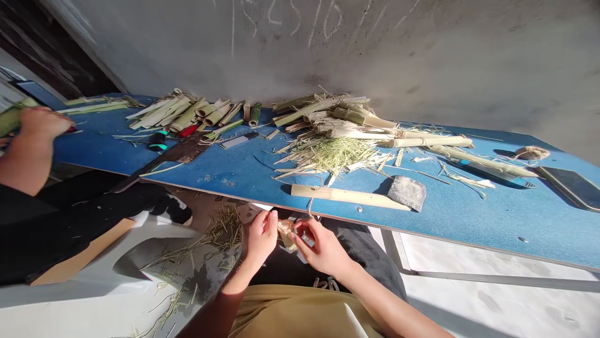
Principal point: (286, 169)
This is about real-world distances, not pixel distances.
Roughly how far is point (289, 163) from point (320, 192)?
0.456 ft

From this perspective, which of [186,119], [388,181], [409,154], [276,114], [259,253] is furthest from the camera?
[276,114]

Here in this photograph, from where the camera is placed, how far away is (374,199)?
1.007 feet

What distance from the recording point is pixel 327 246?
267 millimetres

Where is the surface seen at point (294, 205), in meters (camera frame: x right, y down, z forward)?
(0.017, 0.098, 0.305)

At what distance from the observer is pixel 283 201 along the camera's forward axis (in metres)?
0.31

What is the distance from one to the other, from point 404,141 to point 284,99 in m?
0.53

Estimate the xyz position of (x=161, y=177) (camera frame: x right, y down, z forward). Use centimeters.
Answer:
(-29.9, 2.6, 35.4)

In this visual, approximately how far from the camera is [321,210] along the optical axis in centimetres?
29.6

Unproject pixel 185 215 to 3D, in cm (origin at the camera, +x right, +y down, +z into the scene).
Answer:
(-68.3, 40.8, 100.3)

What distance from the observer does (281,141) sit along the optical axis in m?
0.48

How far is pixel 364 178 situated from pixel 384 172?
6.9 cm

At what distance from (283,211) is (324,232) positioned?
27.0 cm

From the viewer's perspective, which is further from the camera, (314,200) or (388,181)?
(388,181)

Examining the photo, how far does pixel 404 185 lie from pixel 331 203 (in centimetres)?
18.7

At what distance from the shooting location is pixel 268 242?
0.28 metres

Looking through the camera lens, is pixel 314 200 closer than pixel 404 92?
Yes

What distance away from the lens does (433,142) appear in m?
0.45

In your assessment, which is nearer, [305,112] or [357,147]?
[357,147]

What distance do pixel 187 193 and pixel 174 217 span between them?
41.5 centimetres

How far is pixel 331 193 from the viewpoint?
315mm

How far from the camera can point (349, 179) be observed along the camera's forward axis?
36.6cm

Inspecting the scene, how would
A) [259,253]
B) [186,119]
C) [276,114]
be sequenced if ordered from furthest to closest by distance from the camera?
[276,114] → [186,119] → [259,253]
